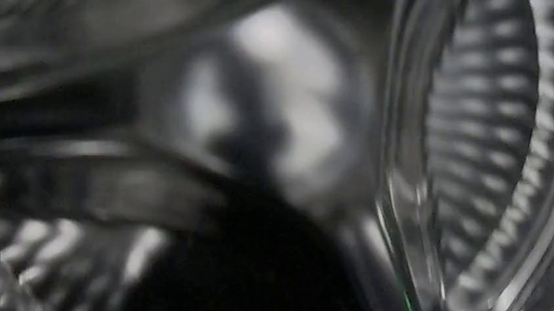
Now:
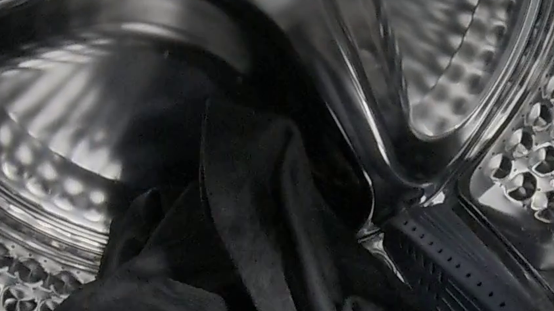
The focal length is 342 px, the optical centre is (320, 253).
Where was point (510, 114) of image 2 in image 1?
[546, 292]
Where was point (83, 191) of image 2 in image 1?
out of view
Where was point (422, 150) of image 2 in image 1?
out of view
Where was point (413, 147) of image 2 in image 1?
out of view
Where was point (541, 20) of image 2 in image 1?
out of view
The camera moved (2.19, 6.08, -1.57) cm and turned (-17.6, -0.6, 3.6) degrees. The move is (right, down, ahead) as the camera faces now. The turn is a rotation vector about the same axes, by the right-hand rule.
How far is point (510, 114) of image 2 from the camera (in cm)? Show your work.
Match in image 1: (546, 292)
Lens distortion: too large to triangulate
Depth ≈ 25.4 cm
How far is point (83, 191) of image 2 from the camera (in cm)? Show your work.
Match in image 1: out of view, so can't triangulate
Depth ≈ 22.1 cm
